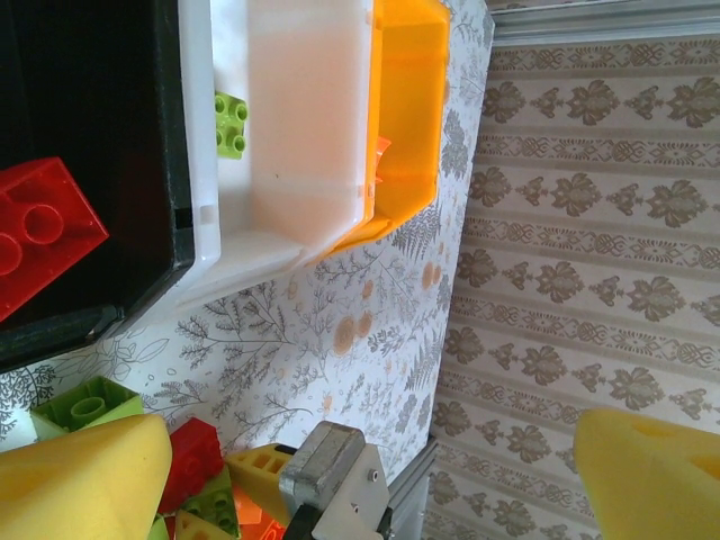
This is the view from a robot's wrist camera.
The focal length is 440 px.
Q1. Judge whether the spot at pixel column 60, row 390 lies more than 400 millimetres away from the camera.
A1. no

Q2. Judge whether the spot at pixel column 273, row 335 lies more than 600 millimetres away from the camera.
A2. no

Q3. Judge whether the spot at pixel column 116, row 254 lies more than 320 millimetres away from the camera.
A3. no

